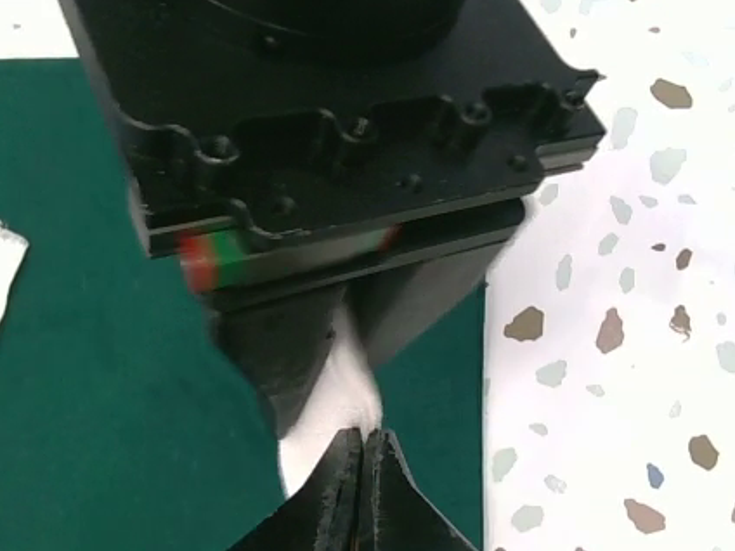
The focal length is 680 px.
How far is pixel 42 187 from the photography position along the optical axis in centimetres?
34.6

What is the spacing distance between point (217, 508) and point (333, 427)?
182 mm

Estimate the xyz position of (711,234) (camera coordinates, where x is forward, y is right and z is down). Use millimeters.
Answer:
(305, 159, -19)

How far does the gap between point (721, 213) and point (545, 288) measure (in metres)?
0.089

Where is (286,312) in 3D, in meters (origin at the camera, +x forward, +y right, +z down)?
(0.111, -0.013, 0.006)

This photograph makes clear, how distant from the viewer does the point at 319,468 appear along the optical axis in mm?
116

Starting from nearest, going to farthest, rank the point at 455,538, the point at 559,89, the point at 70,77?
the point at 455,538
the point at 559,89
the point at 70,77

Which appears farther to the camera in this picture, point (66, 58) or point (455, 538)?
point (66, 58)

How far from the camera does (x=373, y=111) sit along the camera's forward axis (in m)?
0.099

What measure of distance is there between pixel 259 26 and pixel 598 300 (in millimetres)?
249

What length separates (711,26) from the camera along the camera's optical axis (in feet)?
1.045

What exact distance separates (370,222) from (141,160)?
0.031 meters

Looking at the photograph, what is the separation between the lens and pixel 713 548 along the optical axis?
28.4 cm

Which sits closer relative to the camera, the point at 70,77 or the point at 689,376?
the point at 689,376

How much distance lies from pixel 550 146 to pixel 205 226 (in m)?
0.059

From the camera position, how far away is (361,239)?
103 millimetres

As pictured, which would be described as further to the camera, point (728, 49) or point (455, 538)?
point (728, 49)

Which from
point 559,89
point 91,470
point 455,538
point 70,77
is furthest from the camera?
point 70,77

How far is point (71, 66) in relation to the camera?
1.158ft

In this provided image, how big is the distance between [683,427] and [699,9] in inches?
7.77

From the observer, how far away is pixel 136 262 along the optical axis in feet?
1.096

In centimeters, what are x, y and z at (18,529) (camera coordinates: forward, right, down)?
(32.3, -16.8, 12.2)

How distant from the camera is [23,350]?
33.5cm
